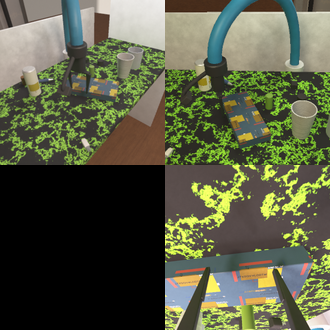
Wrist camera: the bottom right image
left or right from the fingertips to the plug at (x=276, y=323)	right
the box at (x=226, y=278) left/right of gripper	left
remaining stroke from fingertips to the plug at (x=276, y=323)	3.3 centimetres
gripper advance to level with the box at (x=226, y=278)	0.9 centimetres
